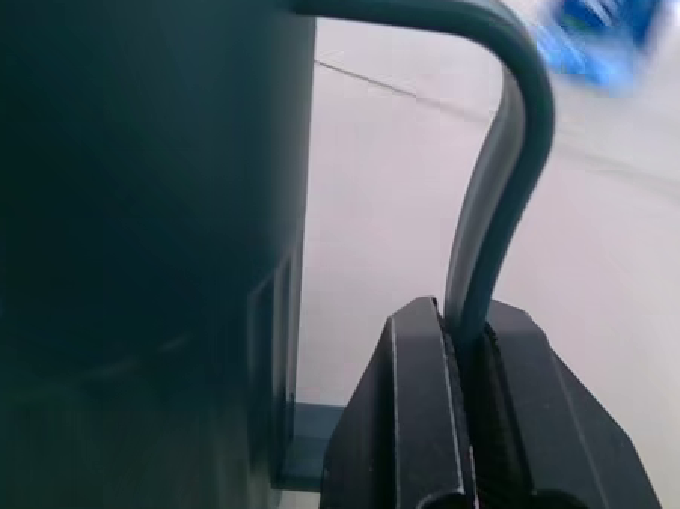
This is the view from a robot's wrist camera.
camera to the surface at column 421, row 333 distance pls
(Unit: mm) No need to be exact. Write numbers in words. seventy-four millimetres
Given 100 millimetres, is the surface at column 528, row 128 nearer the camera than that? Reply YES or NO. YES
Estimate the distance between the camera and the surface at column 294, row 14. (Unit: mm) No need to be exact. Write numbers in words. sixty-three millimetres
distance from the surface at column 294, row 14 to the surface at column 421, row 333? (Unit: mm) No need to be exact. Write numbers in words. thirty-nine millimetres
